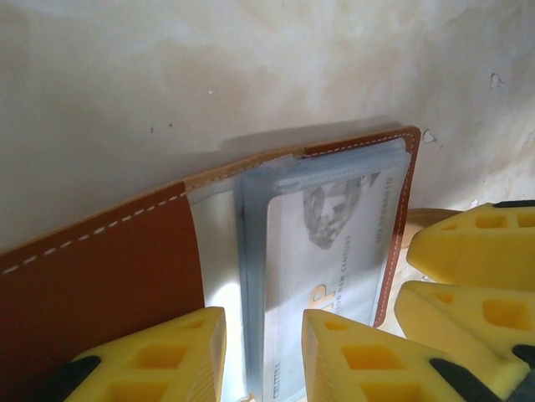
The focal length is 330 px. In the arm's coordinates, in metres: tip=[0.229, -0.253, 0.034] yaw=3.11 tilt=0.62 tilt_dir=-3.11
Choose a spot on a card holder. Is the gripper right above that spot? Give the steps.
Card holder: pixel (144, 263)
Going straight down, the gripper lands at: (238, 296)
Gap right in the image: about -0.028 m
Gap up in the image: about 0.024 m
Image right, in the arm's axes = (cos(yaw), sin(yaw)) = (cos(3.11), sin(3.11)) = (-1.000, 0.032)
Image up, in the arm's axes = (-sin(yaw), cos(yaw)) = (-0.032, -1.000)
Move = gap right * image right + gap up * image up = -0.028 * (-1.000, 0.032) + 0.024 * (-0.032, -1.000) = (0.027, -0.025) m
New position = tip + move = (0.229, -0.253) + (0.027, -0.025) = (0.256, -0.278) m
Distance to move = sqrt(0.027^2 + (-0.025)^2) = 0.037 m
Lined up (within 0.02 m)? 0.037 >= 0.02, so no
